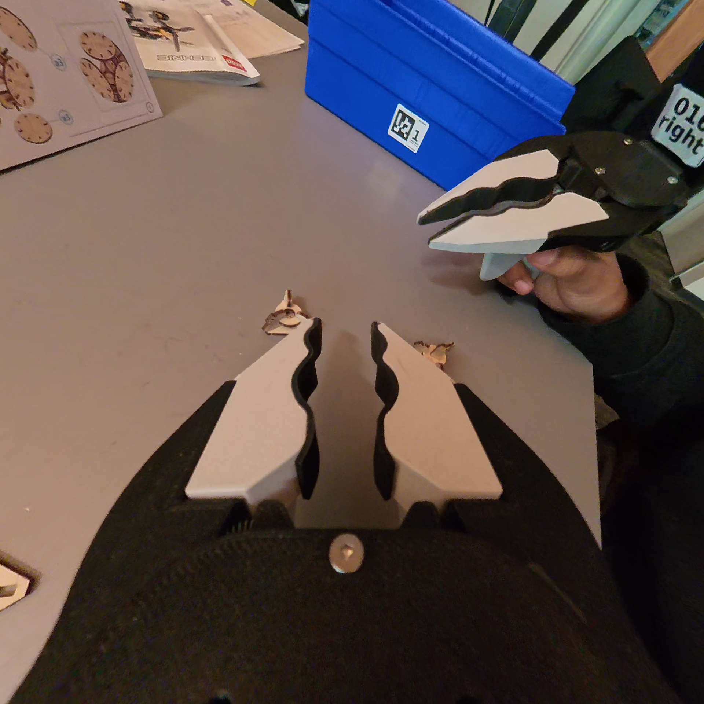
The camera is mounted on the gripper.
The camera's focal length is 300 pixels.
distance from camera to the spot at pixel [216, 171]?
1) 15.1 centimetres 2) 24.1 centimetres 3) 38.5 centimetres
2
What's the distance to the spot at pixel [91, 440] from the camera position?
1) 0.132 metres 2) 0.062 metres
1
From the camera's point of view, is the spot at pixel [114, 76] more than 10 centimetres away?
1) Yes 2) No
1
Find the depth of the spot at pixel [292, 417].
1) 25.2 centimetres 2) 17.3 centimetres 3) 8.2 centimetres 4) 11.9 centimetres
3
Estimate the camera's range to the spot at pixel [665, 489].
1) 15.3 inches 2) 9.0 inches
2
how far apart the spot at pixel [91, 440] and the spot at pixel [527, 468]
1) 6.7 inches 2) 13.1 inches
1
